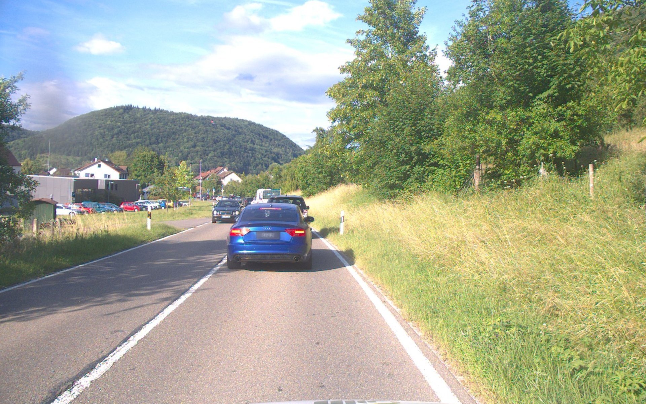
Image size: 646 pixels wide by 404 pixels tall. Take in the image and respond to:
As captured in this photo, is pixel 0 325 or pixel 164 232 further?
pixel 164 232

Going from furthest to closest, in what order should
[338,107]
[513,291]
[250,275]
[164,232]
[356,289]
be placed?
[338,107]
[164,232]
[250,275]
[356,289]
[513,291]

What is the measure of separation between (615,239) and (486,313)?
10.5ft

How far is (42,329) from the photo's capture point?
6.30 metres

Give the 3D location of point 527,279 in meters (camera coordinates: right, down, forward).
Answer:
(2.71, 1.05, 7.39)

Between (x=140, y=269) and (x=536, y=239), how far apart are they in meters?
8.01

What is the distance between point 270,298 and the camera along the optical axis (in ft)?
27.3

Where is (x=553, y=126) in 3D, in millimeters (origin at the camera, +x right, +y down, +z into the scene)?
(6681, -2038, 16142)

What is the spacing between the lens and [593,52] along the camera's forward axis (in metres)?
8.51

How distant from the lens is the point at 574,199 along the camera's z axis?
11714mm

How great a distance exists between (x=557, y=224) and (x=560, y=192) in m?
3.29

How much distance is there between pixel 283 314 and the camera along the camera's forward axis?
7.28 m

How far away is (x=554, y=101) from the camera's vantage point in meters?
17.2

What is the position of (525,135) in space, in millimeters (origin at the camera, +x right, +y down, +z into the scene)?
(5925, -1810, 16365)

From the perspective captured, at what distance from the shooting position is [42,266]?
1073 cm

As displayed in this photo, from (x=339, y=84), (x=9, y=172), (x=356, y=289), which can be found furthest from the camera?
(x=339, y=84)

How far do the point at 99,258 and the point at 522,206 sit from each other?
10.9 metres

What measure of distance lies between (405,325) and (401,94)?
23235mm

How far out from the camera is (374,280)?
10351 mm

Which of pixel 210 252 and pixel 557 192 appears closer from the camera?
pixel 557 192

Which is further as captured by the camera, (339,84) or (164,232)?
(339,84)

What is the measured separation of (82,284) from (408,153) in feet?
72.5

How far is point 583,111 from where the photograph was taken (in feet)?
50.5
